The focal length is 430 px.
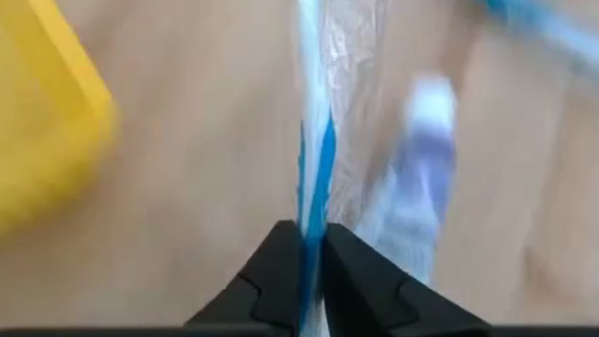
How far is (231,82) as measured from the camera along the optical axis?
0.526 ft

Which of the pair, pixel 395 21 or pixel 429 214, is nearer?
pixel 429 214

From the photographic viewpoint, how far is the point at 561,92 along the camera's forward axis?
0.644 feet

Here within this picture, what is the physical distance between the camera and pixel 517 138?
0.184 metres

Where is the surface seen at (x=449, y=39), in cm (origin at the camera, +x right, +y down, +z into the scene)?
(6.5, -5.6, 19.0)

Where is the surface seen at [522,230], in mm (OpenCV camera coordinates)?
(87, 24, 172)

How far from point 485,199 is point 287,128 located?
0.270ft

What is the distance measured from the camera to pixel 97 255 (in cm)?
13.3

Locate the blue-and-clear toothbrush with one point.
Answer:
[318, 155]

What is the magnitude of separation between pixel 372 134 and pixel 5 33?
13.6 cm

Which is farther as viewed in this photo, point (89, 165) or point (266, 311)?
point (89, 165)

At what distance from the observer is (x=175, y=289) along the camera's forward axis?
13.6 cm

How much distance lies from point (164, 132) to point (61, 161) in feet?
0.113

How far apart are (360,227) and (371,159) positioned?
2.8 centimetres

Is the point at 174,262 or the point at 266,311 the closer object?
the point at 266,311

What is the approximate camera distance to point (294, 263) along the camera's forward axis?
81 mm

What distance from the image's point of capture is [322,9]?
0.178 metres

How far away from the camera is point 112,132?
14.5 cm
